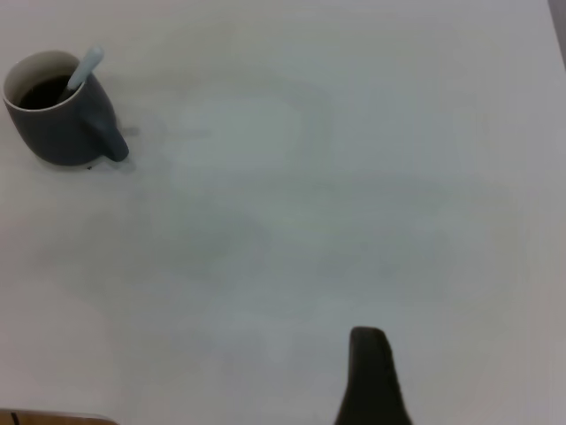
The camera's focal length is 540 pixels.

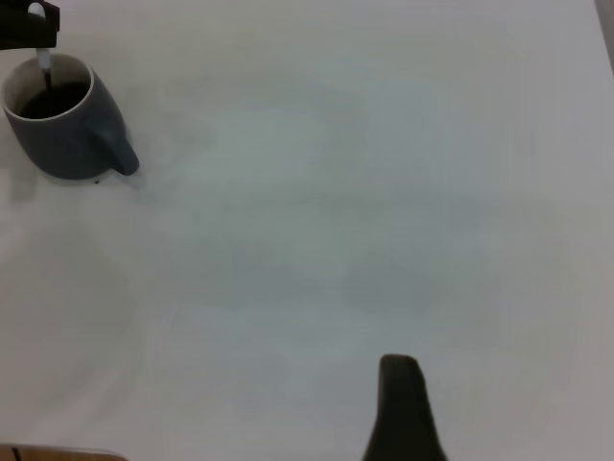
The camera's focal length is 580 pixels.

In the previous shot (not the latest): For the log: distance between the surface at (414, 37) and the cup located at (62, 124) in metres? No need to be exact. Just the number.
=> 0.42
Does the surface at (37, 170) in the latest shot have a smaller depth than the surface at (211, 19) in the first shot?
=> Yes
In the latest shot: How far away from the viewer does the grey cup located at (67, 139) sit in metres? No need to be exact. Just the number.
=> 0.53
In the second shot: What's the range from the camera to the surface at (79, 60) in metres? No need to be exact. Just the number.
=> 0.54
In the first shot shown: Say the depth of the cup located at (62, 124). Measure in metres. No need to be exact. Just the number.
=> 0.53
